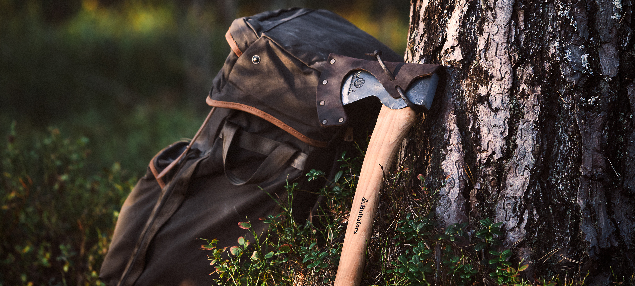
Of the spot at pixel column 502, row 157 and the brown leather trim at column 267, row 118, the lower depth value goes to the spot at pixel column 502, row 157.
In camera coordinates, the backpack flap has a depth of 760 mm.
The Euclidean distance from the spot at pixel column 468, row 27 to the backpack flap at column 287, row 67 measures 270 mm.
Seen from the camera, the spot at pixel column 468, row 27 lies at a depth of 674 mm.
